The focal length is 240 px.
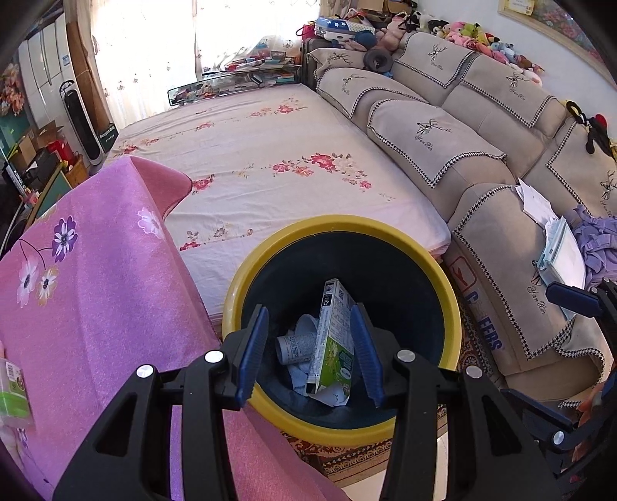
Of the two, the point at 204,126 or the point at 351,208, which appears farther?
the point at 204,126

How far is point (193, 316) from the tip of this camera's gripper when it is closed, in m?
0.097

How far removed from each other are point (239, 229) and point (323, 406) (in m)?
0.702

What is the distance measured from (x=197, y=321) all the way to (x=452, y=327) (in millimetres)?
237

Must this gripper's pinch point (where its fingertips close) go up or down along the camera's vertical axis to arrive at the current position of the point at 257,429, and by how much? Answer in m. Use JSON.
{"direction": "down", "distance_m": 0.113}

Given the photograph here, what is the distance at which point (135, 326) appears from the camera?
0.454 ft

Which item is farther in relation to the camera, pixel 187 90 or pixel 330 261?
pixel 187 90

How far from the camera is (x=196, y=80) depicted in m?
1.733

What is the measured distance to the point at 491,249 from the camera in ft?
2.160

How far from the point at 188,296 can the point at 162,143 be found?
1.556m

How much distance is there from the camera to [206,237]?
817mm

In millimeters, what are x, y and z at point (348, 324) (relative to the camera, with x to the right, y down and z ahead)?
(60, 103, 332)

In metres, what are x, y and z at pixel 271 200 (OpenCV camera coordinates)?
(-0.140, -0.214, 0.931)

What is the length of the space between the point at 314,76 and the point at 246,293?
6.799ft

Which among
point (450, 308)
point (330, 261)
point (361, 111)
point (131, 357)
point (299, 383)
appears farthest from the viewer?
point (361, 111)

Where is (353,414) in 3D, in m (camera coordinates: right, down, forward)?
(0.053, 0.181, 0.219)

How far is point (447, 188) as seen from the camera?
2.679ft

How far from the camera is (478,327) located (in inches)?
33.18

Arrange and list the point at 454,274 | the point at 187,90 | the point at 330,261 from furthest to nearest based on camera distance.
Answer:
the point at 187,90 → the point at 454,274 → the point at 330,261

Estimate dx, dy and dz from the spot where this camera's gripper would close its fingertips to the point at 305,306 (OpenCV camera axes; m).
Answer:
(-0.002, 0.046, 0.225)

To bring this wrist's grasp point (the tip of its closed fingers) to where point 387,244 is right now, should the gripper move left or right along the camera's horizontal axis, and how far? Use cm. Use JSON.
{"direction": "right", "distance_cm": 9.4}

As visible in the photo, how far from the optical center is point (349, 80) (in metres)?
1.233

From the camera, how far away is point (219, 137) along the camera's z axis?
123.2cm

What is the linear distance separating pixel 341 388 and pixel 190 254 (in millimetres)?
700

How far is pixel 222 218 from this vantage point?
870mm

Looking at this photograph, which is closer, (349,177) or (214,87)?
(349,177)

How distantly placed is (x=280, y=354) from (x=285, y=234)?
201 mm
